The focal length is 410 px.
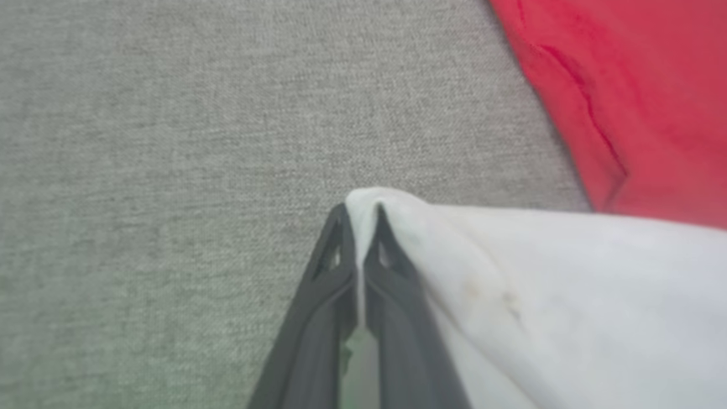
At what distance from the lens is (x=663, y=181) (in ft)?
0.35

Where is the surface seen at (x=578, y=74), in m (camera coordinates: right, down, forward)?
(0.067, -0.041, 0.123)

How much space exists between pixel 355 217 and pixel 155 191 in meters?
0.06

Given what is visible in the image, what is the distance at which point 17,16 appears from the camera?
13.6cm

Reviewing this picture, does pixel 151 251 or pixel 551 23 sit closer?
pixel 151 251

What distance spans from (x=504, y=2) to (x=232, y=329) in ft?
0.43

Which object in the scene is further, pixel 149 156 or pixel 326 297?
pixel 149 156

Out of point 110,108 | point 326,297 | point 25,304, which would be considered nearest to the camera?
point 326,297

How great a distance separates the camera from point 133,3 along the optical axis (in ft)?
0.45

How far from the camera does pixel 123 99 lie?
119 millimetres

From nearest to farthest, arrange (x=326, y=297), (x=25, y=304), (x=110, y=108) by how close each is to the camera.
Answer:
(x=326, y=297)
(x=25, y=304)
(x=110, y=108)

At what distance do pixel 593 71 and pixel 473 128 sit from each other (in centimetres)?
4.6

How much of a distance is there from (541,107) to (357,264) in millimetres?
77

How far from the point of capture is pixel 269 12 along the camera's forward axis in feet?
0.44

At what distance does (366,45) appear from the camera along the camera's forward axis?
128 millimetres

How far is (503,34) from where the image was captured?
13.1 cm

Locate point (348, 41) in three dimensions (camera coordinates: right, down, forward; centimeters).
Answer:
(-0.5, -5.2, 12.9)

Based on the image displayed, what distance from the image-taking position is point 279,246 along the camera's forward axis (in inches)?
3.99

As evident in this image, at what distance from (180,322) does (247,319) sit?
15mm

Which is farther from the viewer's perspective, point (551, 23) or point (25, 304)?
point (551, 23)

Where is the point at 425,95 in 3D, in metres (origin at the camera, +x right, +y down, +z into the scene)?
(0.018, -0.033, 0.120)

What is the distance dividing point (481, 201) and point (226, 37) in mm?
94

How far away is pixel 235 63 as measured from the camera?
12.5cm
